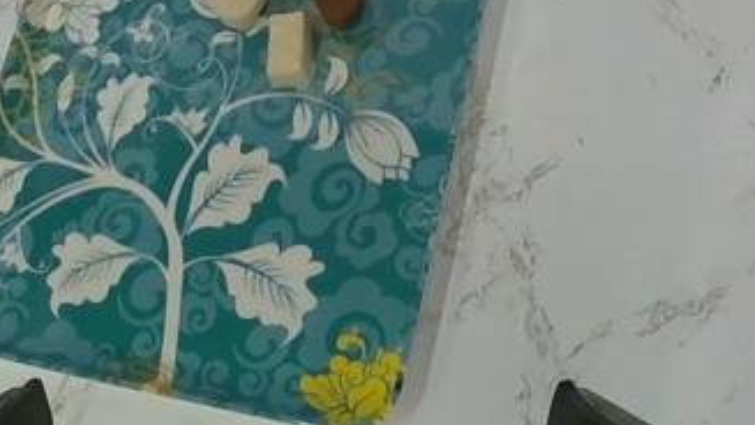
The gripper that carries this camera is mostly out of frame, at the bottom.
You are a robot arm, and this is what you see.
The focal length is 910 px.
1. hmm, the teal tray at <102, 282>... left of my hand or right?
Left
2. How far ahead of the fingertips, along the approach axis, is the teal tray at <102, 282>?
Approx. 22.3cm
